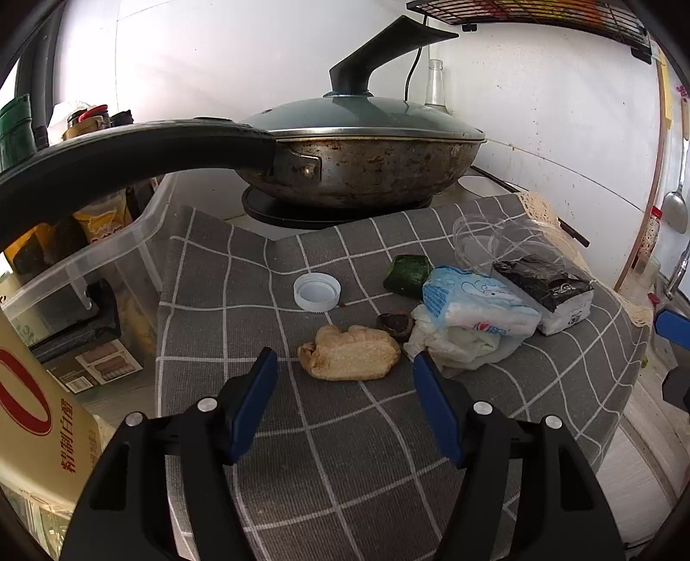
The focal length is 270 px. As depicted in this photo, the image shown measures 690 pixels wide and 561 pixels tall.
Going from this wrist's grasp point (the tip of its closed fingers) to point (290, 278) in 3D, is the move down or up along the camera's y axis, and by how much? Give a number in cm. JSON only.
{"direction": "up", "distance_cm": 4.0}

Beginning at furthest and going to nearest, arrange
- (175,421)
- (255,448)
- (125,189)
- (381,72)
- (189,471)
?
(381,72), (125,189), (255,448), (175,421), (189,471)

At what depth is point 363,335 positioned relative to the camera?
125mm

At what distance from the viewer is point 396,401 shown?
0.361ft

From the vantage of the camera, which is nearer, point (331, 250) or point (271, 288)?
point (271, 288)

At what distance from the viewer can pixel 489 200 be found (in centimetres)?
26.0

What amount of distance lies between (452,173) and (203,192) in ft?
1.228

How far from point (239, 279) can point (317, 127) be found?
0.378 ft

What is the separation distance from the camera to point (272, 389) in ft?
0.328

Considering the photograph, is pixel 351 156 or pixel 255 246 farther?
pixel 255 246

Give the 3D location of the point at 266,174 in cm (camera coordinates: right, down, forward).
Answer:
(-5.9, -8.6, 18.9)

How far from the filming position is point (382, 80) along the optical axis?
0.370 m

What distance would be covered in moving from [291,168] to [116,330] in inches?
6.38

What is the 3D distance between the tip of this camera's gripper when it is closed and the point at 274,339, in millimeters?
38

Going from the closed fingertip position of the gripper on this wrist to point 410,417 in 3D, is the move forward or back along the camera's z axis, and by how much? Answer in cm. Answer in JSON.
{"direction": "back", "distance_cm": 3.1}

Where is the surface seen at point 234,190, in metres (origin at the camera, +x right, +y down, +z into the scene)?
(-0.182, -0.162, 0.404)

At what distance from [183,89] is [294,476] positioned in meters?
0.475

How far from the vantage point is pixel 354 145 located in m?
0.160

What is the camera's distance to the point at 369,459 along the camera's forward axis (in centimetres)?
8.5

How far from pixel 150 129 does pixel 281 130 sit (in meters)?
0.104

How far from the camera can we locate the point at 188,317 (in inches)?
5.09

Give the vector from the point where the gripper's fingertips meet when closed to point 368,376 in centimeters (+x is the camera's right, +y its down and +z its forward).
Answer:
(1.3, 0.9, -0.8)

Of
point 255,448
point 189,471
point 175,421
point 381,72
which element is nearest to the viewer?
point 189,471

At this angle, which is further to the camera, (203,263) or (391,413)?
(203,263)

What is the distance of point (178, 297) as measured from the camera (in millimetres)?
133

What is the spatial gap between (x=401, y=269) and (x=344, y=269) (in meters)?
0.046

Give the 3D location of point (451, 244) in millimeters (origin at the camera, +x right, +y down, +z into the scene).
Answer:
(100, -38, 226)
